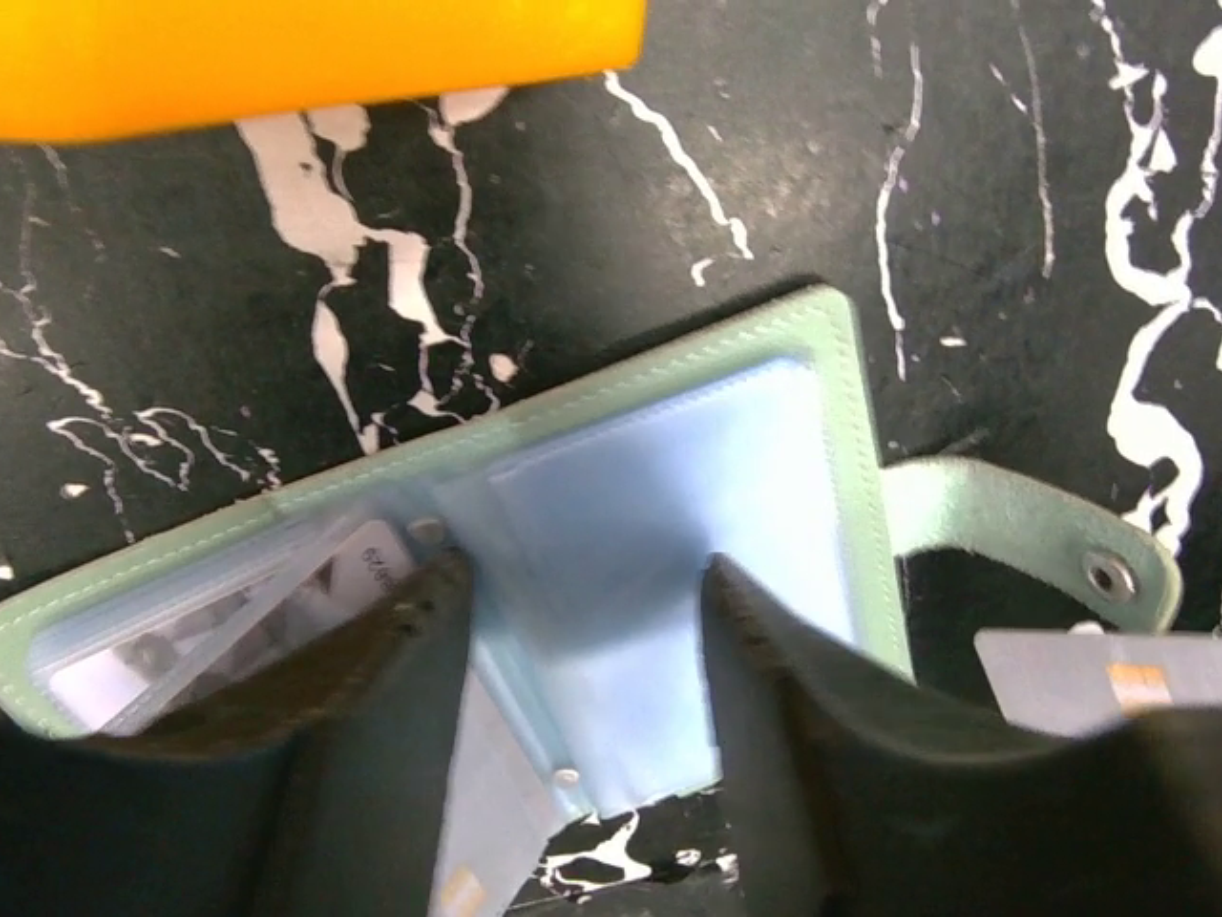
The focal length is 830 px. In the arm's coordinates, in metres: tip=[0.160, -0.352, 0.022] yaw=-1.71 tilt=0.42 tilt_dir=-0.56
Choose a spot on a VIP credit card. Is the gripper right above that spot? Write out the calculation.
VIP credit card: pixel (1072, 679)
Going straight down, the gripper lands at: (580, 564)
Gap right in the image: about 0.081 m
Gap up in the image: about -0.013 m
Image right, in the arm's axes = (cos(yaw), sin(yaw)) = (cos(-1.71), sin(-1.71)) = (-0.139, -0.990)
Image up, in the arm's axes = (-sin(yaw), cos(yaw)) = (0.990, -0.139)
Move = gap right * image right + gap up * image up = 0.081 * (-0.139, -0.990) + (-0.013) * (0.990, -0.139) = (-0.024, -0.078) m
Target = tip + move = (0.160, -0.352) + (-0.024, -0.078) = (0.136, -0.430) m
Distance to move = sqrt((-0.024)^2 + (-0.078)^2) = 0.082 m
Lined up (within 0.02 m)? 0.082 >= 0.02, so no
